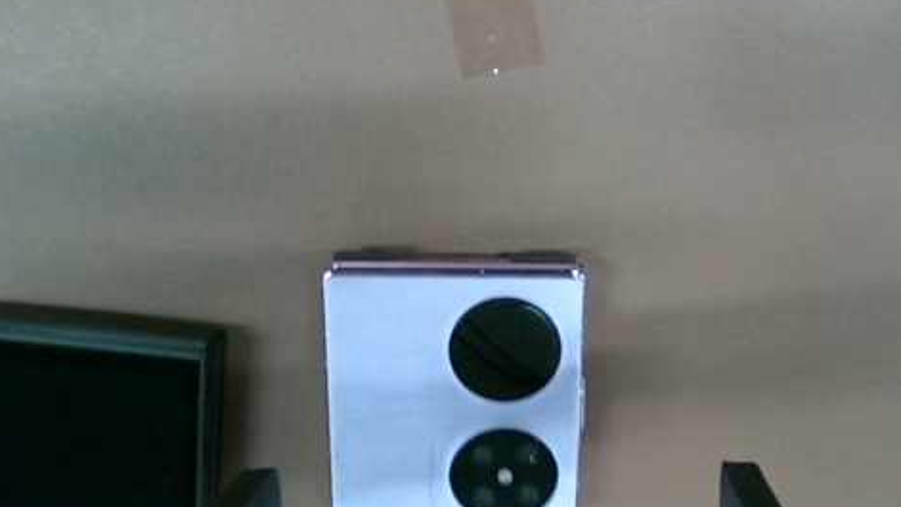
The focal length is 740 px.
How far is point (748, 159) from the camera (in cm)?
21.8
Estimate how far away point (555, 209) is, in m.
0.220
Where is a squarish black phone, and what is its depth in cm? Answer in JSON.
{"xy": [79, 437], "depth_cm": 21.4}
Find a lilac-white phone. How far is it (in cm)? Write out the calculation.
Pixel: (454, 395)
Opposite edges: (328, 396), (584, 396)
Apparent size = 584 − 328 = 256 px
Physical size ≈ 7.4 cm
Distance = focal length × physical size / apparent size = 740 × 7.4 / 256 = 21.4 cm
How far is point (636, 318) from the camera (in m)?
0.227
